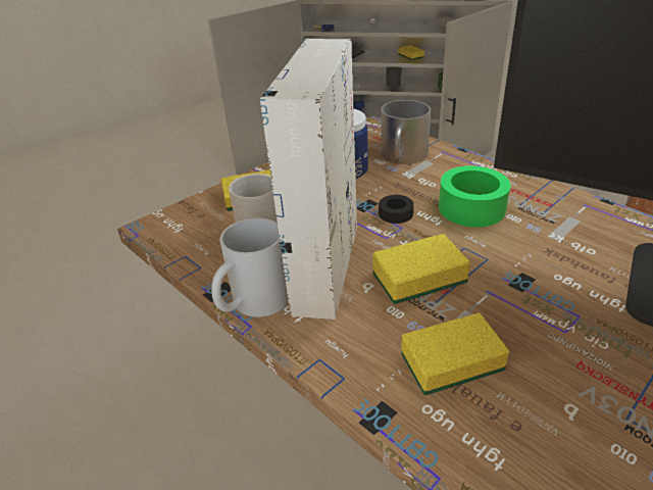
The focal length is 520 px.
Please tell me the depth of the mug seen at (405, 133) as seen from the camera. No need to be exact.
92 cm
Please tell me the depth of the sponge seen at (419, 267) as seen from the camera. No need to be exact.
66 cm
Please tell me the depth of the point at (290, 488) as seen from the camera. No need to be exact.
119 cm
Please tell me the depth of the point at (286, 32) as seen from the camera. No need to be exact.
226 cm
